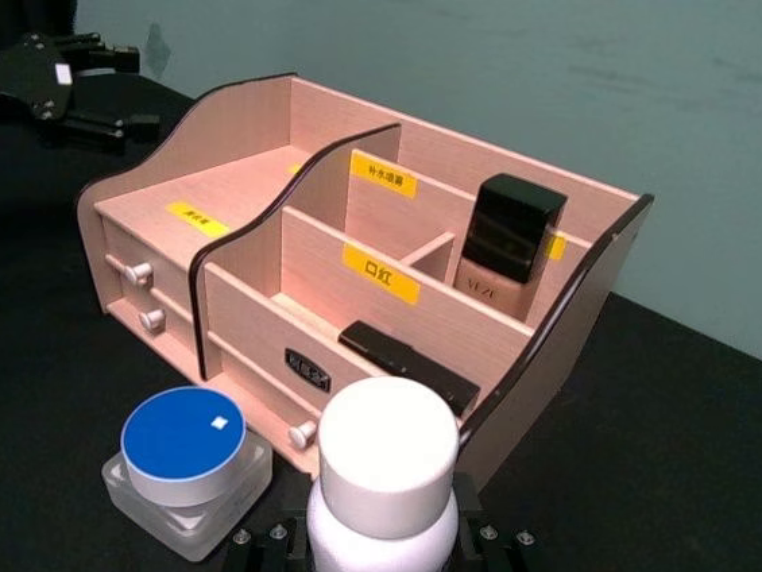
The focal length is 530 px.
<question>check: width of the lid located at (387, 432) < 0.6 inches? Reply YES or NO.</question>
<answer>NO.</answer>
